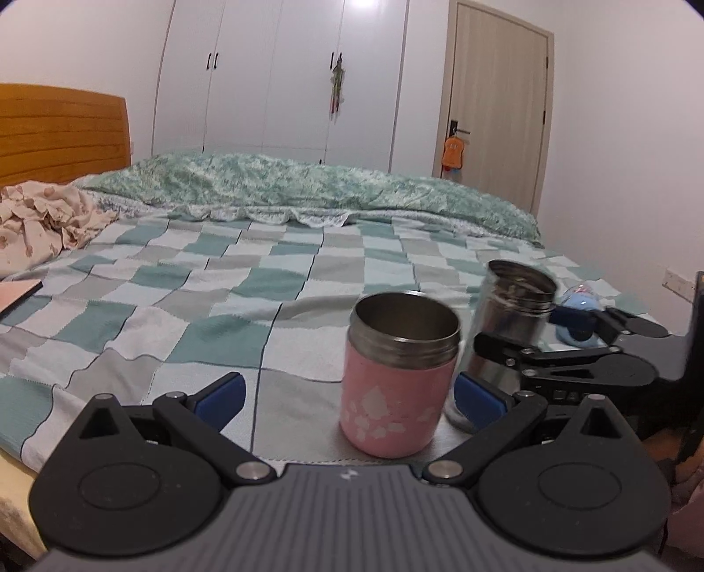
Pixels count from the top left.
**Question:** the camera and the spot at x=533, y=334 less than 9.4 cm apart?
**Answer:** no

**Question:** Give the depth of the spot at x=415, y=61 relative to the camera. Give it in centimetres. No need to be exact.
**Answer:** 183 cm

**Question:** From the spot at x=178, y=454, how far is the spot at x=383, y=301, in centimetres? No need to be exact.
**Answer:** 21 cm

